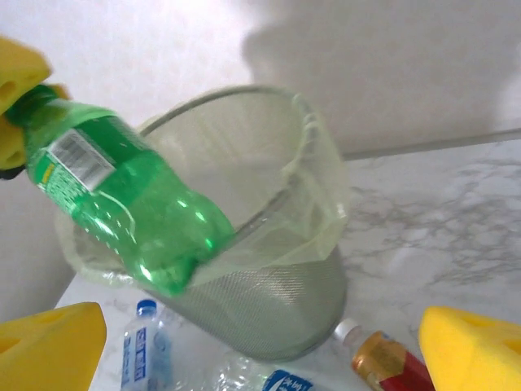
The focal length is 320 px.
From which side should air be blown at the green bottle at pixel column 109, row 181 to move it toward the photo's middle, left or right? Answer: left
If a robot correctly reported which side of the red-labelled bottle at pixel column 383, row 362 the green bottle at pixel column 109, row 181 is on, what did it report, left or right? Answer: left
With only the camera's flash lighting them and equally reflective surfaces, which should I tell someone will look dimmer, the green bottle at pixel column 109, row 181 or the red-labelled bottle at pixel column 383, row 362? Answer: the red-labelled bottle
